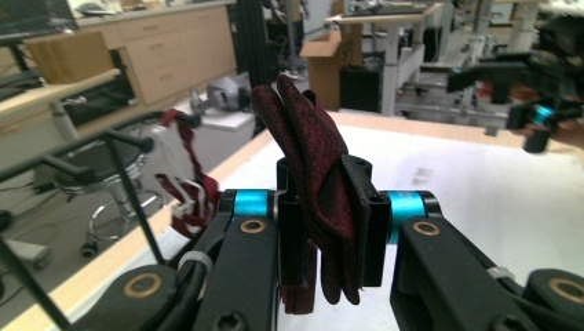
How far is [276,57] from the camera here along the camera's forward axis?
11.296ft

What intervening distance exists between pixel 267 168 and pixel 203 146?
5.553 ft

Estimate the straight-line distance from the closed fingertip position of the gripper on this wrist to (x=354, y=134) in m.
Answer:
0.509

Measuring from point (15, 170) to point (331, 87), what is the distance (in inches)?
86.55

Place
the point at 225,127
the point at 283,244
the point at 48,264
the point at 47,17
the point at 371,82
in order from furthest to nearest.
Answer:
the point at 225,127 > the point at 371,82 > the point at 47,17 > the point at 48,264 > the point at 283,244

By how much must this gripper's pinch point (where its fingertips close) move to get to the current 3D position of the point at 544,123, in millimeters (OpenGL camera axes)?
(219, 46, -155)

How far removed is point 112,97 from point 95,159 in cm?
167.8

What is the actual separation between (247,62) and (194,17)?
6.195 feet

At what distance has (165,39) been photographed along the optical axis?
2.677 meters

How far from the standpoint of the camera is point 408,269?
0.230ft

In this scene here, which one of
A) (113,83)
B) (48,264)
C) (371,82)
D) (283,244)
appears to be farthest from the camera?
(113,83)

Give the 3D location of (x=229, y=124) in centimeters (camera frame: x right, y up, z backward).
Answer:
(-47.6, 30.7, -226.4)

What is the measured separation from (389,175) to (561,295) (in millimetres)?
432

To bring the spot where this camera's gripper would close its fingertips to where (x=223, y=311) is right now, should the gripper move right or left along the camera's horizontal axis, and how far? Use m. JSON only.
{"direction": "left", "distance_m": 0.021}

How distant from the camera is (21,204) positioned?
5.502 ft

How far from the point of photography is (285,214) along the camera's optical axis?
0.086 meters

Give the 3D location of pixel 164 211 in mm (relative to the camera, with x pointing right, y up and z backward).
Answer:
(-203, -73, -474)

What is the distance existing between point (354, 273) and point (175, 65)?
3.115 meters

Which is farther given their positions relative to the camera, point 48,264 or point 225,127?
point 225,127

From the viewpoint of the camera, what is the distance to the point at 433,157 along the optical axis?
1.653 ft

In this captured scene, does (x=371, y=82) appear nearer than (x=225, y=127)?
Yes

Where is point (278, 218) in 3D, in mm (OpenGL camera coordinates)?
(-4, -15, -87)

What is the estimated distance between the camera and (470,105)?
2.106m

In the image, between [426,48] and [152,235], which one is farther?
[426,48]

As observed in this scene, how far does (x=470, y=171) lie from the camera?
1.513 feet

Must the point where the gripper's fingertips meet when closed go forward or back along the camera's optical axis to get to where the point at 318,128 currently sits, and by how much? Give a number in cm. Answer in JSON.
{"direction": "back", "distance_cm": 2.2}

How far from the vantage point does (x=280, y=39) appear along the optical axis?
358.5cm
